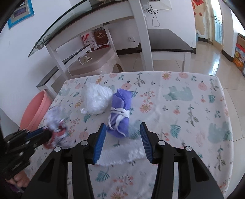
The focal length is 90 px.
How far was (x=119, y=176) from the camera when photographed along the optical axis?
0.105 metres

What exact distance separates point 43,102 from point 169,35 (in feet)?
3.062

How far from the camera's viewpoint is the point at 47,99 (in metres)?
0.274

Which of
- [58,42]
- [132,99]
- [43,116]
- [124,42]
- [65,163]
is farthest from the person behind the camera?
[124,42]

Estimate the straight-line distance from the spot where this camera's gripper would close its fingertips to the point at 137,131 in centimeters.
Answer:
3.2

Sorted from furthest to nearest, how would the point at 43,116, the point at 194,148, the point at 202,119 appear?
the point at 43,116 > the point at 202,119 > the point at 194,148

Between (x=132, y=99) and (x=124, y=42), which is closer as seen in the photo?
(x=132, y=99)

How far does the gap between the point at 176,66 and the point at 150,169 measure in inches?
49.31

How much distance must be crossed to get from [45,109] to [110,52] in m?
0.465

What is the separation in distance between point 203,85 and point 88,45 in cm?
142.0

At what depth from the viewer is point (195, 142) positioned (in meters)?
0.102

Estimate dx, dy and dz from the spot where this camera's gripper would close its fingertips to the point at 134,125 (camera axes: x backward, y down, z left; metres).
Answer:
(-0.027, 0.005, -0.019)

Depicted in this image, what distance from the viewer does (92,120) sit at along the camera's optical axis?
18.4 cm

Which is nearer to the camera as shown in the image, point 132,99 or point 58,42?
point 132,99

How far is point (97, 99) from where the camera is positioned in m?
0.165

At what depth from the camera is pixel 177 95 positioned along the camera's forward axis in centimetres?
16.6

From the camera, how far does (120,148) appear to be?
0.125 metres

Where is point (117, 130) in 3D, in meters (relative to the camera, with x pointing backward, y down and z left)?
(-0.141, 0.046, 0.009)

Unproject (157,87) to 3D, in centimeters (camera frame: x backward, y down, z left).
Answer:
(-19.2, -3.0, -7.4)

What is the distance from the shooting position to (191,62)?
1.016 metres

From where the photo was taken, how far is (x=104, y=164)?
11.1cm

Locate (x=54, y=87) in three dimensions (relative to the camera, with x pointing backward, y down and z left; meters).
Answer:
(-1.016, -0.184, 0.918)

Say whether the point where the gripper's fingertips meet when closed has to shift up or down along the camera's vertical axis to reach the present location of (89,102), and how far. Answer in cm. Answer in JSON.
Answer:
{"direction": "up", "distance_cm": 3.3}

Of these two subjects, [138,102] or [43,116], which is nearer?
[138,102]

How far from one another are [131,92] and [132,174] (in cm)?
15.0

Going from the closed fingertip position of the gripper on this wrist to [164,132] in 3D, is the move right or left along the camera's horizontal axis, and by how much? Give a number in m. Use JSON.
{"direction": "right", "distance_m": 0.065}

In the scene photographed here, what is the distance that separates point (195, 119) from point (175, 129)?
0.143ft
